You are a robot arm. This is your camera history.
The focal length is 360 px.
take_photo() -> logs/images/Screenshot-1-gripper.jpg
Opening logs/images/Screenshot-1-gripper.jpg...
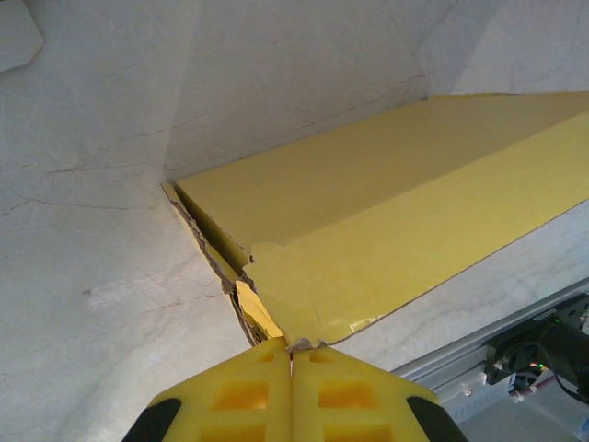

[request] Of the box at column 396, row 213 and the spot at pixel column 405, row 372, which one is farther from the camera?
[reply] spot at pixel column 405, row 372
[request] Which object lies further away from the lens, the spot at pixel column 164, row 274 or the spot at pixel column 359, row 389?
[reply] spot at pixel column 164, row 274
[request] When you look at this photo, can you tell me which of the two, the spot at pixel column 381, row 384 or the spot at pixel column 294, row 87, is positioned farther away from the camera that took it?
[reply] spot at pixel column 294, row 87
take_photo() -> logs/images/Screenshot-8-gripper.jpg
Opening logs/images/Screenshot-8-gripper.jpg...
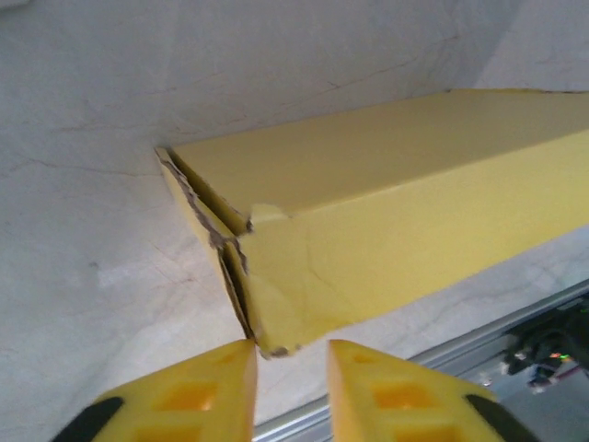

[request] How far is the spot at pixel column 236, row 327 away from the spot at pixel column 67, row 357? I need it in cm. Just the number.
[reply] 10.1
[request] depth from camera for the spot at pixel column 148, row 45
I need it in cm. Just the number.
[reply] 17.0
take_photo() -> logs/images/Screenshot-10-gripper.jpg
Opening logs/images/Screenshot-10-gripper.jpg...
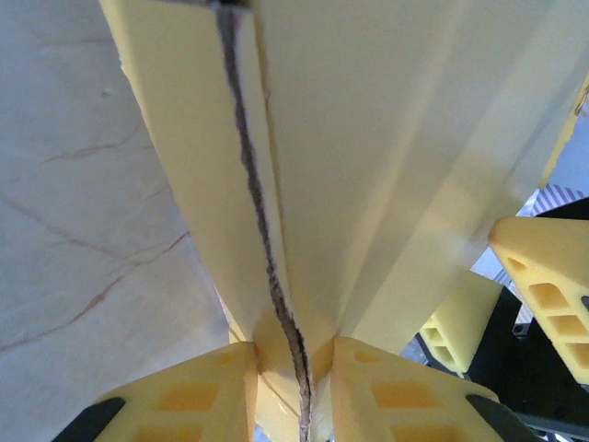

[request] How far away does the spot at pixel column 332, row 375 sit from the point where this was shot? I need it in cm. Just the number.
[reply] 8.5
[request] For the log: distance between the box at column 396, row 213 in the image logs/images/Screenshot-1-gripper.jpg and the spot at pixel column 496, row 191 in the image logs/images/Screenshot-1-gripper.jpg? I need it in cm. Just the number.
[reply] 3.9
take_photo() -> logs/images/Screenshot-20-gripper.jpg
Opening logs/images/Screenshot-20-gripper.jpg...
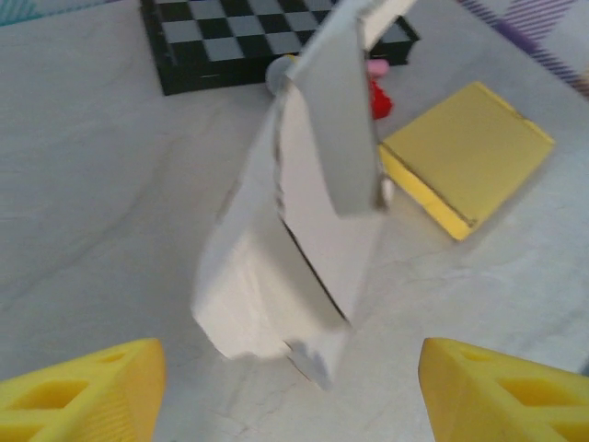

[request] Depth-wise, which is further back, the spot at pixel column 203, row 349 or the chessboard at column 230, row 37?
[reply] chessboard at column 230, row 37
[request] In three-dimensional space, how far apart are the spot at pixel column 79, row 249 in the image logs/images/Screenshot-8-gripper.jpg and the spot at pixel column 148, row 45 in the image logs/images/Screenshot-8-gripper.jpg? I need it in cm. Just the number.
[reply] 10.9
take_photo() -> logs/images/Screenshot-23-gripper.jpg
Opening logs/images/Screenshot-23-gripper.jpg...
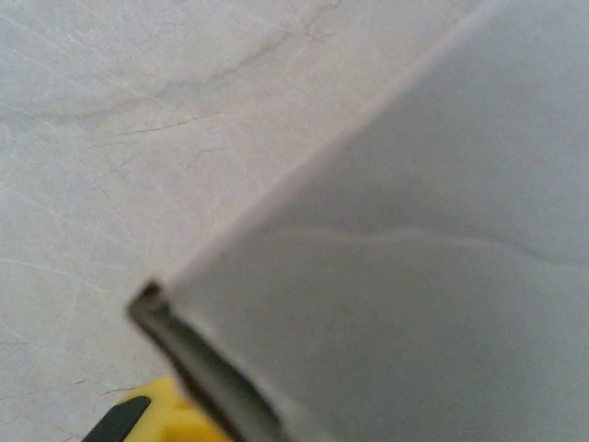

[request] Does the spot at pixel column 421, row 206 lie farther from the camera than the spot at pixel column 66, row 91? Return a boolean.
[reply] true
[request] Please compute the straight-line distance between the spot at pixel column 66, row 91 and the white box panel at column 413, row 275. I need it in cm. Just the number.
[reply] 16.6
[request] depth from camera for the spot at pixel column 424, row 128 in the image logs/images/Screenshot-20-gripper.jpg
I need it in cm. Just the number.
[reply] 42.5
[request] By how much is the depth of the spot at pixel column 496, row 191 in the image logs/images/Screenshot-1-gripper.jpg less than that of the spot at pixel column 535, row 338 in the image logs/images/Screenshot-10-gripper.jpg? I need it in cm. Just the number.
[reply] 5.9
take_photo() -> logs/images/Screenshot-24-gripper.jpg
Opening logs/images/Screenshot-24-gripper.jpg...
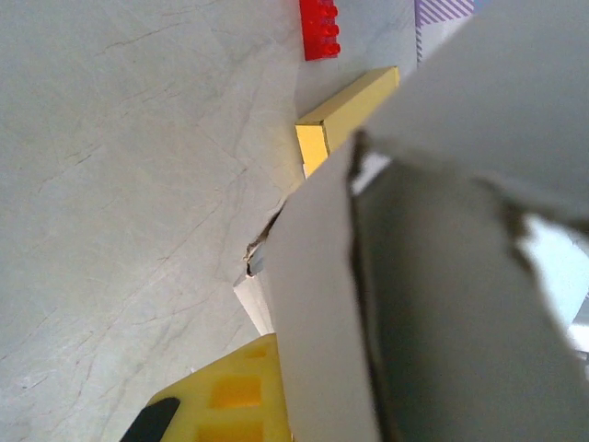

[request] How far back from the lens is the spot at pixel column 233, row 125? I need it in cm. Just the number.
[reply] 27.6
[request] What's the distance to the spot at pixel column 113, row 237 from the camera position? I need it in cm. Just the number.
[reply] 20.6
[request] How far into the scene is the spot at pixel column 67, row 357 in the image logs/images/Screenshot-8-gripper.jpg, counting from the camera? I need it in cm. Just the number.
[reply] 20.7
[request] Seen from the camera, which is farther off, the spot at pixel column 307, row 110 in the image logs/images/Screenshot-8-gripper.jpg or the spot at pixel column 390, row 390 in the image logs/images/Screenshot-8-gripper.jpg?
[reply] spot at pixel column 307, row 110 in the image logs/images/Screenshot-8-gripper.jpg
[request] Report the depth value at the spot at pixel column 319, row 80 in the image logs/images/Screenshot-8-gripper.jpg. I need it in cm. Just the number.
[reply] 21.2
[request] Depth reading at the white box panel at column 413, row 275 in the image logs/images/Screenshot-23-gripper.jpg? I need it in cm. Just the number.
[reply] 16.5
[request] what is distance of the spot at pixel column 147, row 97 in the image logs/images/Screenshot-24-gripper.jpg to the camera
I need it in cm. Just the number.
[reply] 21.5
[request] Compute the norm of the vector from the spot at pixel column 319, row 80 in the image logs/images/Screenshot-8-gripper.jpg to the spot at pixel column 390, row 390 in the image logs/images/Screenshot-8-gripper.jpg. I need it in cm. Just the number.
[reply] 18.3
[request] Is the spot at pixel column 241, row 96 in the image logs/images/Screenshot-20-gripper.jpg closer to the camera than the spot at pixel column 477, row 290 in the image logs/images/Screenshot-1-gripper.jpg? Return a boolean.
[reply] false
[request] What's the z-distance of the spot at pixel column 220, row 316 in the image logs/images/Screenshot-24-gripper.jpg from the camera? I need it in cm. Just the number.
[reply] 28.4
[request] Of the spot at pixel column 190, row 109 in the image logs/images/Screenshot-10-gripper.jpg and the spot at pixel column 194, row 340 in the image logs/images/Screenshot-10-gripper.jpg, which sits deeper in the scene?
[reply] spot at pixel column 194, row 340 in the image logs/images/Screenshot-10-gripper.jpg
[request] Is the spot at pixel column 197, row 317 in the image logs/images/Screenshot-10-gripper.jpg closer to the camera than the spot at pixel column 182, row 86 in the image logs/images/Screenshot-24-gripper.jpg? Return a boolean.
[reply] true
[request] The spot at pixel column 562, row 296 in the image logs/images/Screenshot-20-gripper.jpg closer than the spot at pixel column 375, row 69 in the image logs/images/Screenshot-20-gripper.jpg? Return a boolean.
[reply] true
